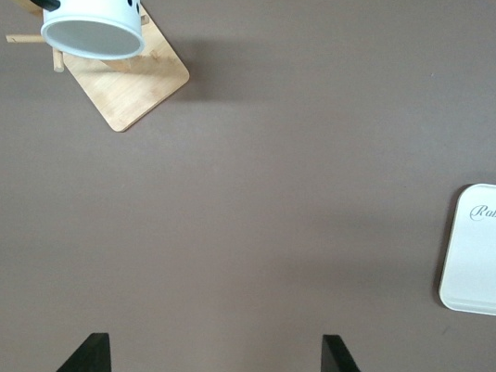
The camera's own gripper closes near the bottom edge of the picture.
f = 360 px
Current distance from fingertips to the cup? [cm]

31.6

